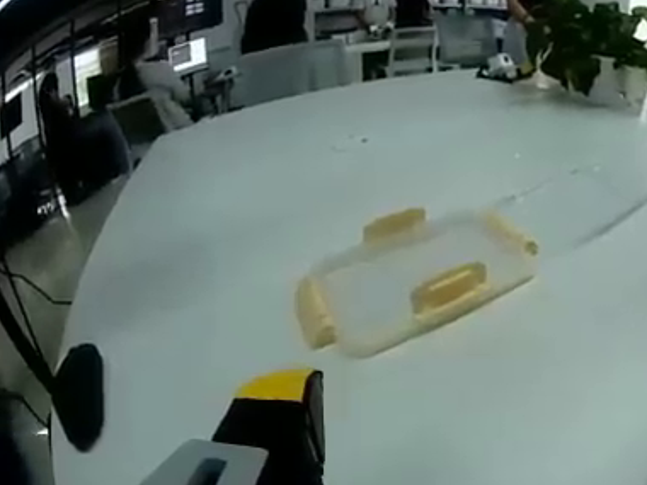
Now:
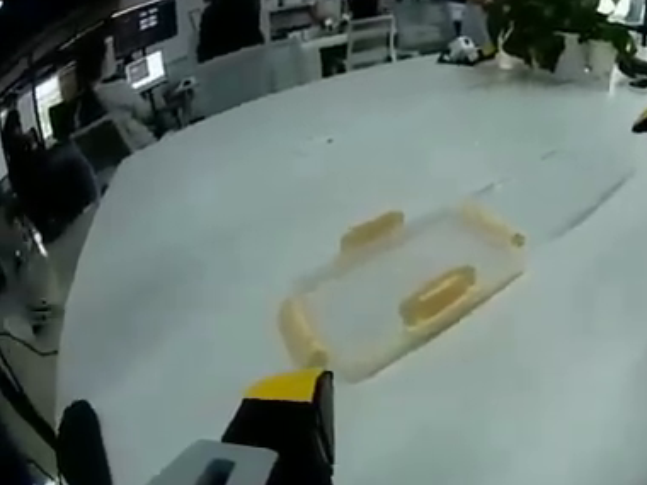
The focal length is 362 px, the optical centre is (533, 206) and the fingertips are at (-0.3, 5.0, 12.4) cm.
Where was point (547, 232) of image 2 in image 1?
[563, 243]
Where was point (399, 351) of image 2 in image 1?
[406, 335]
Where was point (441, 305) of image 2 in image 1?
[450, 297]
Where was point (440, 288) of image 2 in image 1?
[450, 280]
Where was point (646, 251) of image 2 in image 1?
out of view
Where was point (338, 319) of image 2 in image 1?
[351, 300]
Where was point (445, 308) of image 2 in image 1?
[453, 301]
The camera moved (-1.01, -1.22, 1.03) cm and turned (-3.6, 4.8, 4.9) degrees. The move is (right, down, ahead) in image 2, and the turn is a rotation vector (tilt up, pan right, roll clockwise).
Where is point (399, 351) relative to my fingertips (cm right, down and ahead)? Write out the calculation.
In image 1: (406, 335)
Lens distortion: significant, but it mostly cancels in the depth
Corrected for the turn = (406, 335) rotated by (3.6, -4.8, -4.9) degrees = (385, 325)
Shift in y = 325 - 351 = -26 px
Pixels from centre = 325 - 206 = 119 px
Depth = (focal length × move down - pixels from centre × move ahead) / shift = (362 × (-1.22) - 119 × 1.03) / (-26) = (-441.64 - 122.57) / (-26) = -564.21 / (-26) = 21.7 cm
Right of the camera ≈ -9.0 cm
Down from the camera ≈ 9.8 cm
Offset = (right, down, depth) - fingertips = (-9.0, 9.8, 21.7) - (-0.3, 5.0, 12.4) = (-8.7, 4.8, 9.3) cm
Between the fingers? no
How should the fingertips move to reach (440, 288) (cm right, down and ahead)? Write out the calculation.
In image 1: (450, 280)
Lens distortion: small
Corrected for the turn = (450, 280) rotated by (3.6, -4.8, -4.9) degrees = (424, 266)
Shift in y = 266 - 288 = -22 px
Pixels from centre = 266 - 206 = 60 px
Depth = (focal length × move down - pixels from centre × move ahead) / shift = (362 × (-1.22) - 60 × 1.03) / (-22) = (-441.64 - 61.8) / (-22) = -503.44 / (-22) = 22.9 cm
Right of the camera ≈ -6.2 cm
Down from the camera ≈ 5.4 cm
Offset = (right, down, depth) - fingertips = (-6.2, 5.4, 22.9) - (-0.3, 5.0, 12.4) = (-5.9, 0.4, 10.5) cm
Between the fingers? no
